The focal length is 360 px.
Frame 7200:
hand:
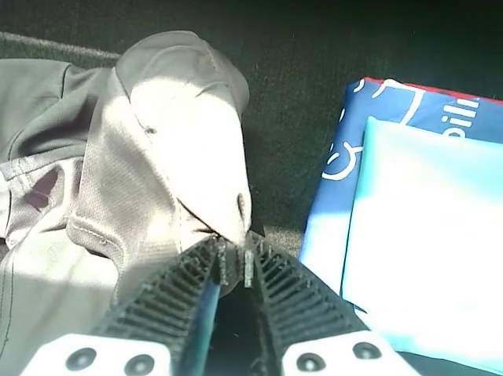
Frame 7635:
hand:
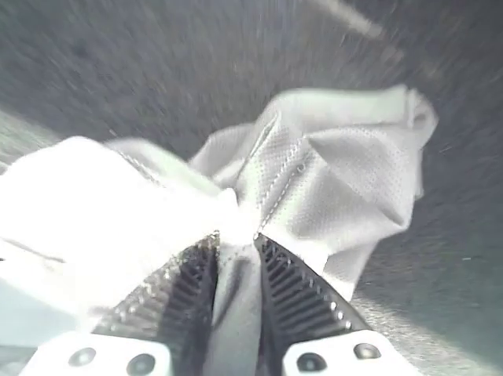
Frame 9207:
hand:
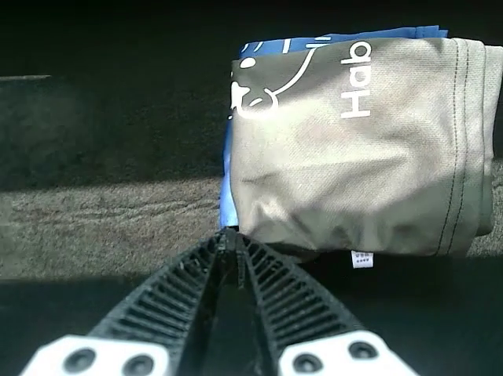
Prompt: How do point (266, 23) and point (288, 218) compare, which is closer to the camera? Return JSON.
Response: {"estimate": "point (288, 218)"}

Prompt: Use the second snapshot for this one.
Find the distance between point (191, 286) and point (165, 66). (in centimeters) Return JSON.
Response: {"estimate_cm": 10.1}

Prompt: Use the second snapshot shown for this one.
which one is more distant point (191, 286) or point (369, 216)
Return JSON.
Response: {"estimate": "point (369, 216)"}

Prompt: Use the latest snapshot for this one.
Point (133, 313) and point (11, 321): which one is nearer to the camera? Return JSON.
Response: {"estimate": "point (133, 313)"}

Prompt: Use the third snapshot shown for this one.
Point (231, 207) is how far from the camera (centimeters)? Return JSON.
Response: {"estimate_cm": 26.3}

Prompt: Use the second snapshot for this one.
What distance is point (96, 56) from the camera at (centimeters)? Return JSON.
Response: {"estimate_cm": 15.8}

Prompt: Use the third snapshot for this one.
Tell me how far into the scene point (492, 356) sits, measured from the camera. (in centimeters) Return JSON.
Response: {"estimate_cm": 29.0}

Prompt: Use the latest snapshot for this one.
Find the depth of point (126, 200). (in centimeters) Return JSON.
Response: {"estimate_cm": 30.5}

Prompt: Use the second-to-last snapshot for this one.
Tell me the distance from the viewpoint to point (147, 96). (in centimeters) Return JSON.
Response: {"estimate_cm": 16.1}

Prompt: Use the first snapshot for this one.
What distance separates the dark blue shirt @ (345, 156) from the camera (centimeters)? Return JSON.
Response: {"estimate_cm": 23.3}

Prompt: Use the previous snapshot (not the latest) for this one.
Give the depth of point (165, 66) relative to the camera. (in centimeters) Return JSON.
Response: {"estimate_cm": 15.8}

